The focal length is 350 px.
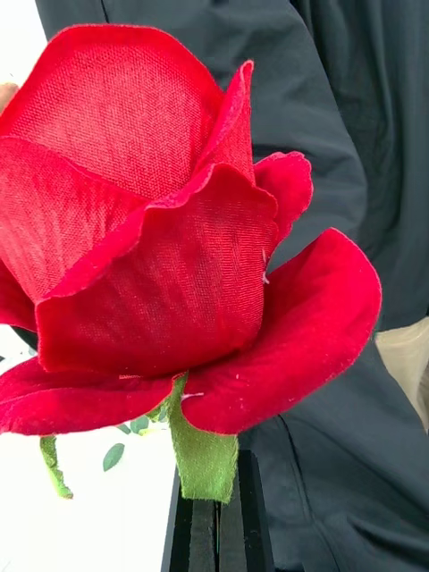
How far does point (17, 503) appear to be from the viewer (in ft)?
1.618

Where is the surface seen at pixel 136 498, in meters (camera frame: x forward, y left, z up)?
(0.456, 0.097, -0.277)

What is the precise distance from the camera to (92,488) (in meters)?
0.489

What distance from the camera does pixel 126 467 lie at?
0.498 meters

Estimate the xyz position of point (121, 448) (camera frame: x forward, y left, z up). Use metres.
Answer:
(0.522, 0.133, -0.241)

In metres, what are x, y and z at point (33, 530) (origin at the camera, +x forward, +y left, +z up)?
(0.467, 0.237, -0.327)

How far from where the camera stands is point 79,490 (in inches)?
19.46

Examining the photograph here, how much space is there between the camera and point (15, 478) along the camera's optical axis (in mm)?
535

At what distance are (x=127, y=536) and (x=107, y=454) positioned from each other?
12.2 cm

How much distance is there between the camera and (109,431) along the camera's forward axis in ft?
1.847

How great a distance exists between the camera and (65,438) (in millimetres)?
581

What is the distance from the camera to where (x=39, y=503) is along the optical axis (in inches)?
19.12

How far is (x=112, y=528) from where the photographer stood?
43.5cm
